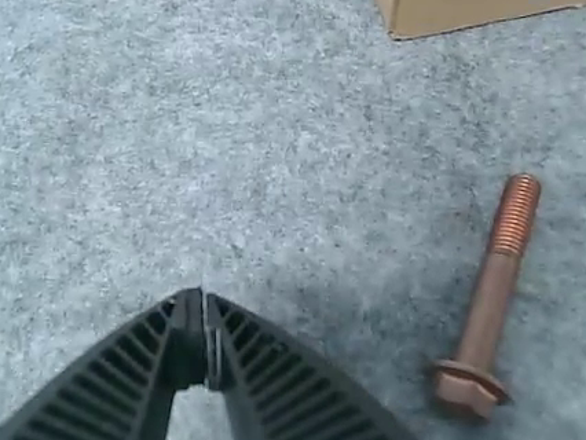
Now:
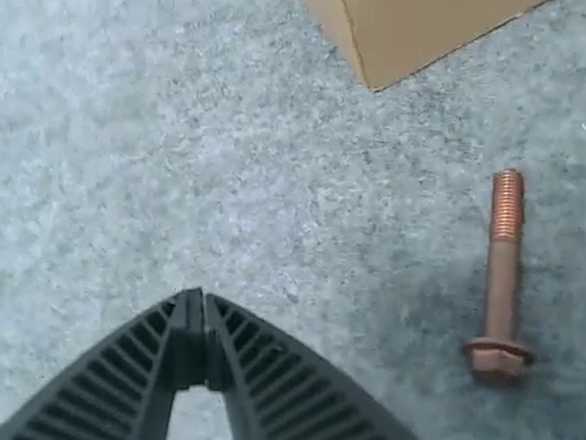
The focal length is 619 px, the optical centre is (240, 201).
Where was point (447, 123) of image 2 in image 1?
[469, 101]
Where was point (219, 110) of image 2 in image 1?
[205, 4]
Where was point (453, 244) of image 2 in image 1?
[439, 240]
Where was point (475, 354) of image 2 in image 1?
[444, 378]
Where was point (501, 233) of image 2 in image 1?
[503, 245]
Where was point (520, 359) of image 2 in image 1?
[494, 398]
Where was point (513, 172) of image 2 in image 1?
[533, 180]
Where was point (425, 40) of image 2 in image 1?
out of view
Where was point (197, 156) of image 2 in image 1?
[164, 49]
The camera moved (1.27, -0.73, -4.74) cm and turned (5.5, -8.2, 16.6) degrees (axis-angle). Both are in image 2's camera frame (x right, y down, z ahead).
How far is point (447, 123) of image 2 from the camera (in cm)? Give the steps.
Same point in image 1: (469, 101)
Lens distortion: small
Corrected for the turn = (469, 101) rotated by (-5.5, 8.2, -16.6) degrees = (538, 79)
Disparity in x = 538 - 447 = 91 px
Pixels from centre = 538 - 240 = 298 px
Depth = (focal length * move right - pixels from centre * move ahead) / disparity = (619 * 1.27 - 298 * (-4.74)) / 91 = (786.13 - (-1412.52)) / 91 = 2198.65 / 91 = 24.2 cm
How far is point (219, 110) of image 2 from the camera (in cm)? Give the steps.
Same point in image 1: (205, 4)
Lens distortion: small
Corrected for the turn = (205, 4) rotated by (-5.5, 8.2, -16.6) degrees = (247, 73)
Disparity in y = 73 - 110 = -37 px
Pixels from centre = 73 - 201 = -128 px
Depth = (focal length * move down - pixels from centre * move ahead) / disparity = (619 * (-0.73) - (-128) * (-4.74)) / (-37) = (-451.87 - 606.72) / (-37) = -1058.59 / (-37) = 28.6 cm
